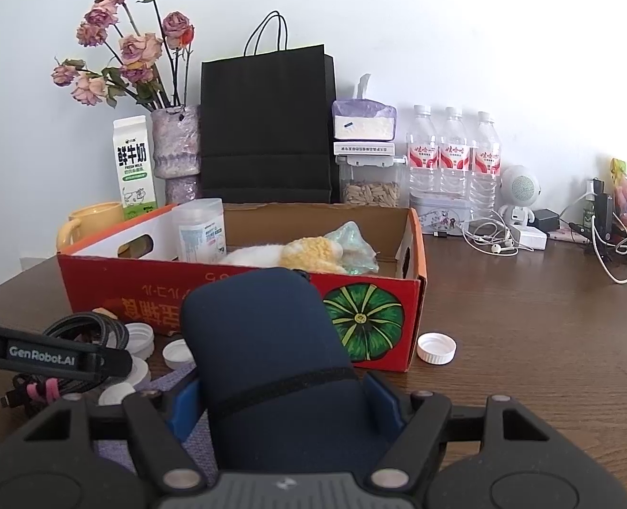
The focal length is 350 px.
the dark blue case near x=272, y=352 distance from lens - 122 millimeters
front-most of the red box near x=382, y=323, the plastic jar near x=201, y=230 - the red box
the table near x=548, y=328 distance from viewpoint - 284 millimeters
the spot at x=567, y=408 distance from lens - 181 millimeters
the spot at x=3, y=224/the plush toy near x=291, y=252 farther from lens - the spot at x=3, y=224
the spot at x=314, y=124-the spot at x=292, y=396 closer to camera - the spot at x=292, y=396
